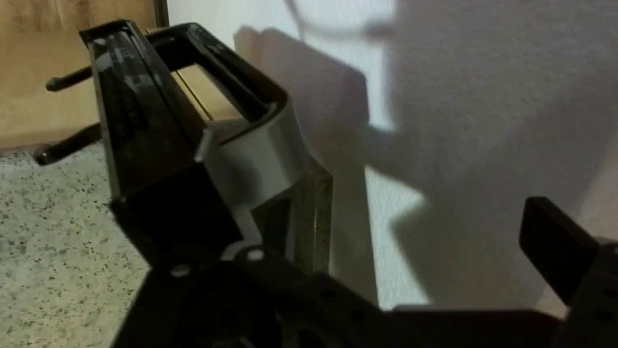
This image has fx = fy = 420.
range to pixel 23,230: 397 mm.
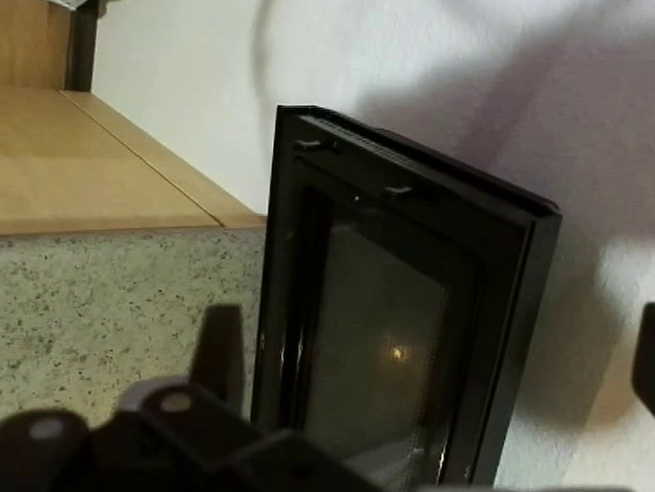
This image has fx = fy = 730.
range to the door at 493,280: 433 mm.
